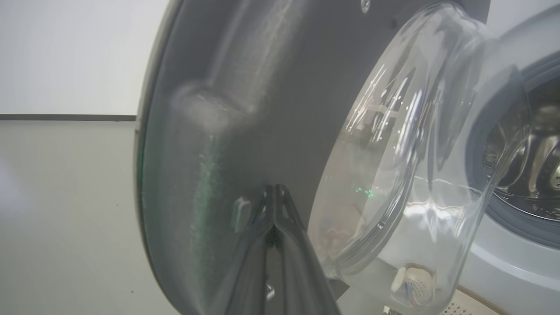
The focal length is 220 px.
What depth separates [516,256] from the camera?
0.38 meters

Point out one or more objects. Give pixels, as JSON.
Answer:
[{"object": "pale wall", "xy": [66, 52]}]

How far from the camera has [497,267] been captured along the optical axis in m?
0.40

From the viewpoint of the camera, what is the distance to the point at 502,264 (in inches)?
15.60
